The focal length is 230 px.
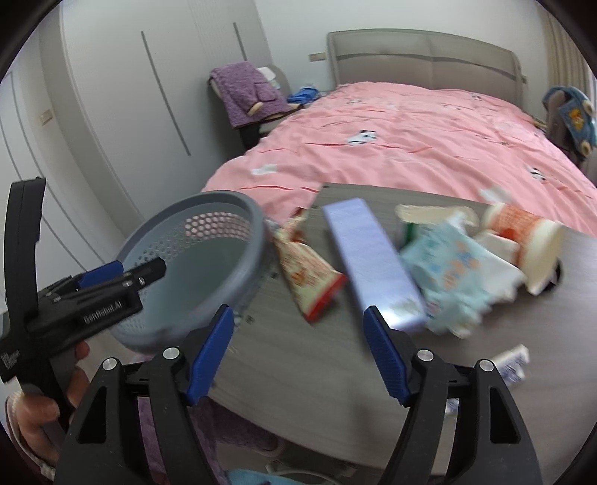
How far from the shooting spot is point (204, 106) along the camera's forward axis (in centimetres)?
127.8

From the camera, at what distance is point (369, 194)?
0.296 m

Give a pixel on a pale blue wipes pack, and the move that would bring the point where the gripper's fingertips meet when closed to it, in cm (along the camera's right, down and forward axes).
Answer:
(455, 276), offset (10.0, -1.9, -0.7)

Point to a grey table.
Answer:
(299,358)

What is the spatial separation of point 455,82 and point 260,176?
2.055 meters

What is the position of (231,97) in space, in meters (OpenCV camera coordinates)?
(-0.418, -0.943, 1.151)

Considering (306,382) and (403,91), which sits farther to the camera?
(403,91)

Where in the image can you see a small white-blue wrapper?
(515, 362)

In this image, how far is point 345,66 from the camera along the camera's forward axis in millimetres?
1567

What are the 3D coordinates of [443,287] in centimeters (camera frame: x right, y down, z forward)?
(9.8, 2.5, 13.3)

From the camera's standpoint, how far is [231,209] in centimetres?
34.1

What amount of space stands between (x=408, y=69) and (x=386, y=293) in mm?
2185

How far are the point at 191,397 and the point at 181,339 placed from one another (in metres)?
0.139

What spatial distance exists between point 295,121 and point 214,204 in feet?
2.452

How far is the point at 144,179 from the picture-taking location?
3.382 ft

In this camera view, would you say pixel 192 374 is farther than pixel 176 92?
No

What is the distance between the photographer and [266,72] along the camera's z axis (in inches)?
58.50

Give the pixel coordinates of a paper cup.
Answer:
(530,239)

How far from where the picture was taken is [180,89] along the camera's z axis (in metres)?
1.059

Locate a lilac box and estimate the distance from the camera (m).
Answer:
[371,261], 0.182 m

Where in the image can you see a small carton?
(418, 216)

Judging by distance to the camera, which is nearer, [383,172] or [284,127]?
[383,172]

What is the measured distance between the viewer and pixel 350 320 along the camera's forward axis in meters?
0.185
